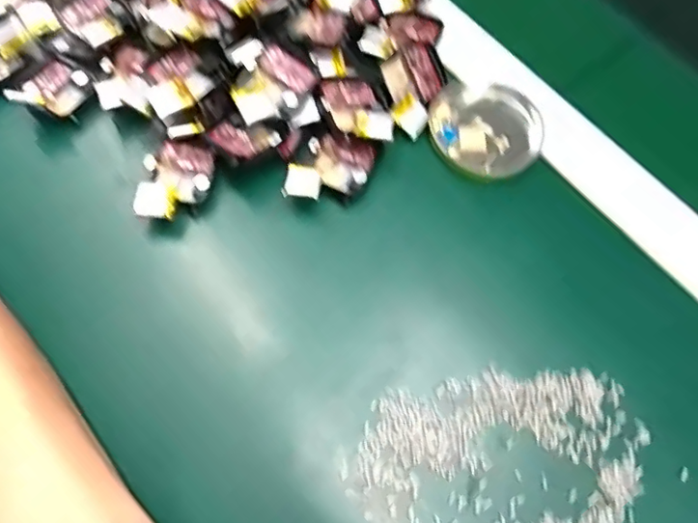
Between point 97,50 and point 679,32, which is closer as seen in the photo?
point 97,50

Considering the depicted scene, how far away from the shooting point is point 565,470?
0.264 metres

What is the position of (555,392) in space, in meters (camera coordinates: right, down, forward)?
(0.101, 0.064, 0.278)

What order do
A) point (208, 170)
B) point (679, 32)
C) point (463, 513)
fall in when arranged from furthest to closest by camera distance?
point (679, 32)
point (208, 170)
point (463, 513)

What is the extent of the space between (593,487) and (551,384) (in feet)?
0.159

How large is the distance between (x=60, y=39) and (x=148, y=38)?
5.8 cm

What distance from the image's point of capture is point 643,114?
2.580 feet

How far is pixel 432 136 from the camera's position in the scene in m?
0.334

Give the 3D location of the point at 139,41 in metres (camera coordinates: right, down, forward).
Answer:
(-0.131, -0.137, 0.338)

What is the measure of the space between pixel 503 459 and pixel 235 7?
286 millimetres

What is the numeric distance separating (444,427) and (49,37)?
329 mm

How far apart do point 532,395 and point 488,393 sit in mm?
21

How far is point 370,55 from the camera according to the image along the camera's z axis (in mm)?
339

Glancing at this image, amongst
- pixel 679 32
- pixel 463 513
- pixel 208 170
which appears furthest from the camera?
pixel 679 32

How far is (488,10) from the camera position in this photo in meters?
1.264

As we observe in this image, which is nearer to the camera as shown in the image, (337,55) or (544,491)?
(544,491)

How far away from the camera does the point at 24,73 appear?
328 millimetres

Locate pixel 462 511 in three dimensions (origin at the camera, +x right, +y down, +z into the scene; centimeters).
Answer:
(5.2, 11.4, 25.5)

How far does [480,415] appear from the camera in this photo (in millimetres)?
272

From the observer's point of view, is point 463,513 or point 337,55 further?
point 337,55

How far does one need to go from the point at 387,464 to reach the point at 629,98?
0.725 m

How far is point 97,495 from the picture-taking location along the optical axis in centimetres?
20.2

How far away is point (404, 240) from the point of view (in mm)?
339
